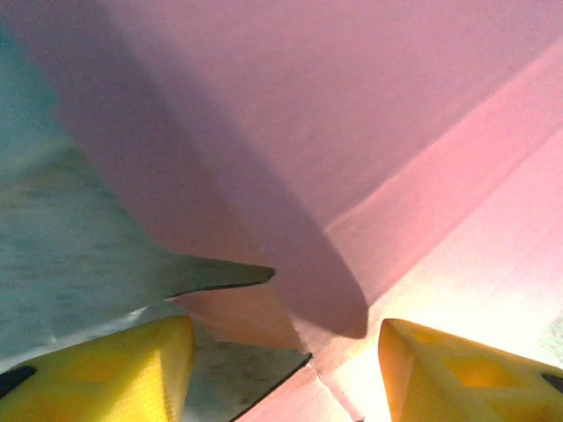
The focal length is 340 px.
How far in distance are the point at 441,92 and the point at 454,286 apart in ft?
0.297

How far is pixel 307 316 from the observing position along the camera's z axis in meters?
0.125

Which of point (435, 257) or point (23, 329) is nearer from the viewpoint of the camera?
point (23, 329)

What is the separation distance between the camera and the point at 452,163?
0.142 metres

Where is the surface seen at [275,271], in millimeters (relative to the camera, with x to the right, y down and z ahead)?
(-2, 21, 116)

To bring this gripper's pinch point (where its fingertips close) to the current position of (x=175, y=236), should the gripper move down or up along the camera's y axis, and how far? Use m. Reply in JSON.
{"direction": "up", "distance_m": 0.027}

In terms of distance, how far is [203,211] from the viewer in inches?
4.05

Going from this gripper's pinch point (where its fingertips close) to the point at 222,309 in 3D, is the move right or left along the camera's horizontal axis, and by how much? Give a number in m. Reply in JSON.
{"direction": "left", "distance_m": 0.021}

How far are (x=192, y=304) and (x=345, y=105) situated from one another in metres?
0.083

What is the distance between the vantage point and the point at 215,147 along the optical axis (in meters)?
0.101

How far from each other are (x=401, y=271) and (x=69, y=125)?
0.420 ft

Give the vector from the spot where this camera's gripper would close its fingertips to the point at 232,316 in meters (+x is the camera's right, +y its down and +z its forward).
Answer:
(-0.017, 0.001, 0.021)

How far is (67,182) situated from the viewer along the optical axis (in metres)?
0.086

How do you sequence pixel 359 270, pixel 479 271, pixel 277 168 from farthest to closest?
pixel 479 271
pixel 359 270
pixel 277 168

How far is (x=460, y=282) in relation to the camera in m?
0.165

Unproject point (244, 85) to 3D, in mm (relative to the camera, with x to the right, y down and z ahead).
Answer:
(-11, -37, 101)

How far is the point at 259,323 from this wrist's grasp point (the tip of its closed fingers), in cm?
2.8

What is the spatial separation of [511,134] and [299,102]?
0.108 meters

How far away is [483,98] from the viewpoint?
0.465 ft

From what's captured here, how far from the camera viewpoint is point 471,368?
0.230 ft

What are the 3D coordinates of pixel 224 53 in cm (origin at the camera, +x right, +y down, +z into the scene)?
(-1.6, -4.5, 9.7)

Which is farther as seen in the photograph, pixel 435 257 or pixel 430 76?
pixel 435 257

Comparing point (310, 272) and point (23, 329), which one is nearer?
point (23, 329)

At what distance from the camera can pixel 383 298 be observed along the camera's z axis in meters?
0.142

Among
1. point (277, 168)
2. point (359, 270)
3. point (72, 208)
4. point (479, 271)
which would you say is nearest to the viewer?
point (72, 208)

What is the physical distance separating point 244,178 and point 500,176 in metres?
0.125

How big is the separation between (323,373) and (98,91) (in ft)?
0.422
